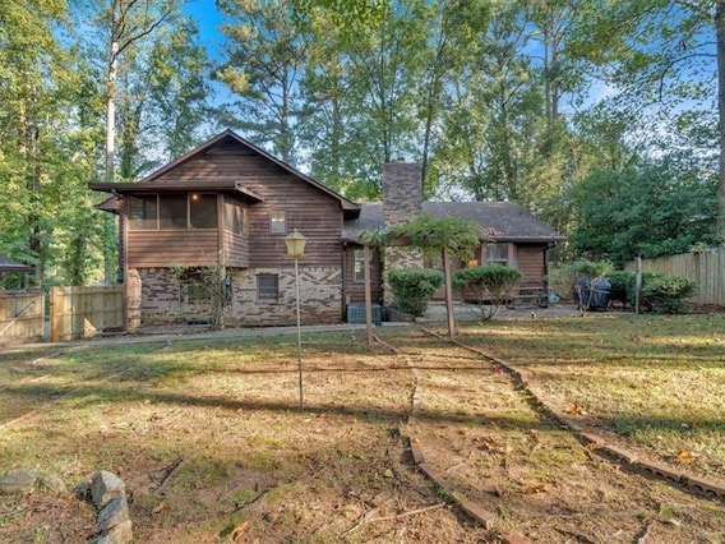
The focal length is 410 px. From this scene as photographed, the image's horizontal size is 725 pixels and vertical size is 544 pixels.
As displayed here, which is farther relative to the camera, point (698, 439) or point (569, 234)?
point (569, 234)

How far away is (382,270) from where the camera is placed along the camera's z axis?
15.5 metres

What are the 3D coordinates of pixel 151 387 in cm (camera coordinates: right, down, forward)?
(-303, 165, 588)

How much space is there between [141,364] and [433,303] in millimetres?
11060

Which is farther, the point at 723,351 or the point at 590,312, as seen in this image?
the point at 590,312

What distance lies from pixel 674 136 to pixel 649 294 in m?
11.3

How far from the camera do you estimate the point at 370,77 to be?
24.3 meters

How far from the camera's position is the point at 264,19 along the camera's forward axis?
2412 centimetres

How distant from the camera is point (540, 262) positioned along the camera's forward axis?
57.0 ft

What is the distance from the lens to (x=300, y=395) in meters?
4.74

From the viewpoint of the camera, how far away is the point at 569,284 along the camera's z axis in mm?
18258

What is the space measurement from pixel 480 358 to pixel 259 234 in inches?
415

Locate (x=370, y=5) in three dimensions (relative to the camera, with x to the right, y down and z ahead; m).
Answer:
(0.12, -3.84, 5.89)

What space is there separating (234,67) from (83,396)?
2400 cm

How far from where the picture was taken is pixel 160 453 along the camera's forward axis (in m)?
3.60

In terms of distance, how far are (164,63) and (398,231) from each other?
793 inches

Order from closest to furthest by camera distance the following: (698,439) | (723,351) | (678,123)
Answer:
1. (698,439)
2. (723,351)
3. (678,123)

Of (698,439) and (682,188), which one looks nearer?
(698,439)

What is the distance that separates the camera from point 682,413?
13.1ft

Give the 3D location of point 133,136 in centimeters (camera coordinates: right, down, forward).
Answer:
(-1262, -749, 2262)

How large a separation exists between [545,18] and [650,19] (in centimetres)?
1478

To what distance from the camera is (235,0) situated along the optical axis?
2335 cm

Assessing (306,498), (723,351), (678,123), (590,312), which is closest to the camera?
(306,498)
